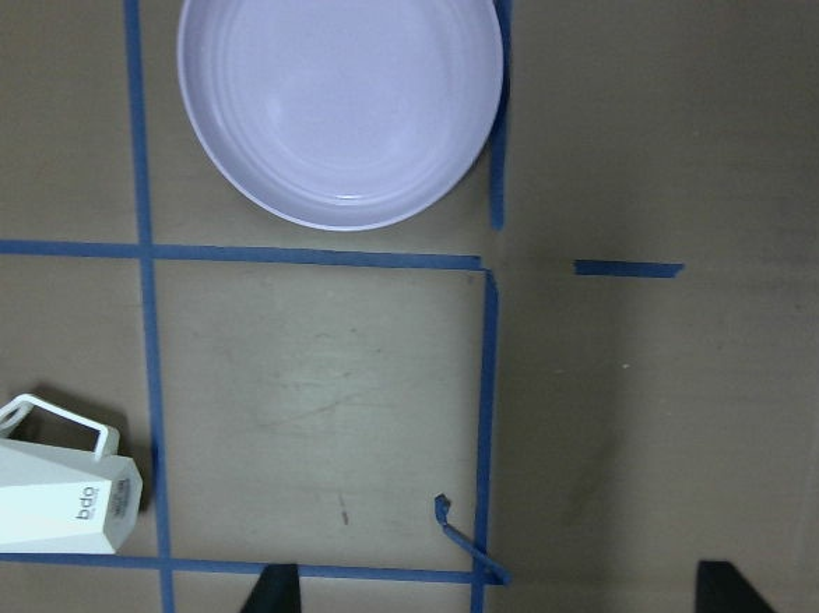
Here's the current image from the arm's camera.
> Work out how far the gripper fingertips are from the plate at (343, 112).
0.341 meters.
